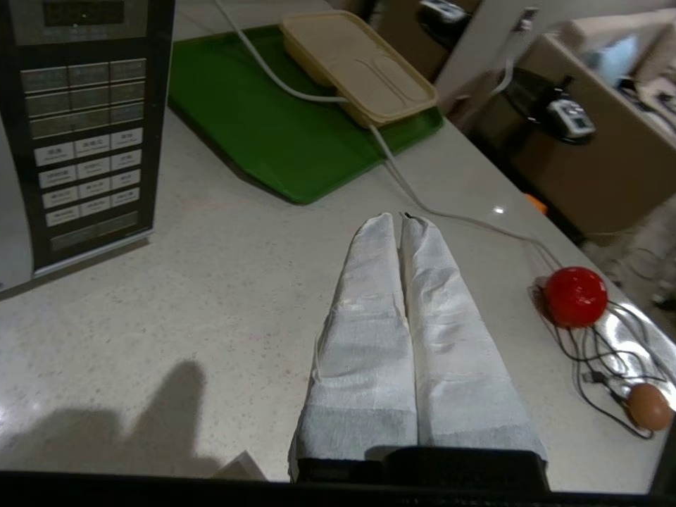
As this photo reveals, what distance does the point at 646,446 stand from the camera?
0.512m

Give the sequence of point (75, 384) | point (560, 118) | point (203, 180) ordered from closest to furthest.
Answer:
point (75, 384) < point (203, 180) < point (560, 118)

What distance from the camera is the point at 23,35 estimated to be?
213mm

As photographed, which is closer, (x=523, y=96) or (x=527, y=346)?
(x=527, y=346)

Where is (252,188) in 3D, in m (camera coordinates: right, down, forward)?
(-0.097, -0.074, 0.519)

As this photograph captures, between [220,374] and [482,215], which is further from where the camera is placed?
[482,215]

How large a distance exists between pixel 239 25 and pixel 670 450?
82.0 cm

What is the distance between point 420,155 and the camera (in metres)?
0.650

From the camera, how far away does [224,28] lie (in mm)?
691

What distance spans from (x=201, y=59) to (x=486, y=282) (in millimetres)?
474

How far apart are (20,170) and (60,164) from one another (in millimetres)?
22

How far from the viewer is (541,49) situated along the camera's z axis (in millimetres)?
1470

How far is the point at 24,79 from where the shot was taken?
22.8 centimetres

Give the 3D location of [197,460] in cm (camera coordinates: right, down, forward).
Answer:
(-10.7, 15.7, 34.5)

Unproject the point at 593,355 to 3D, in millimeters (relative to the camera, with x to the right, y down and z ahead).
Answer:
(323, 128, 556)

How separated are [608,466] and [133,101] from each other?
0.570m

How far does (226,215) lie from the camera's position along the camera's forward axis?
48.6cm

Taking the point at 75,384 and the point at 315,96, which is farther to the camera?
the point at 315,96

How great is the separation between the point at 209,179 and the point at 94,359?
22.6 centimetres

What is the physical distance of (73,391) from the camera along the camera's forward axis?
34.5 cm

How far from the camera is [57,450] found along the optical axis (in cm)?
32.0

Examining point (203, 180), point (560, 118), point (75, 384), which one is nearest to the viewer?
point (75, 384)

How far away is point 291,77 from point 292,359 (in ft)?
1.395
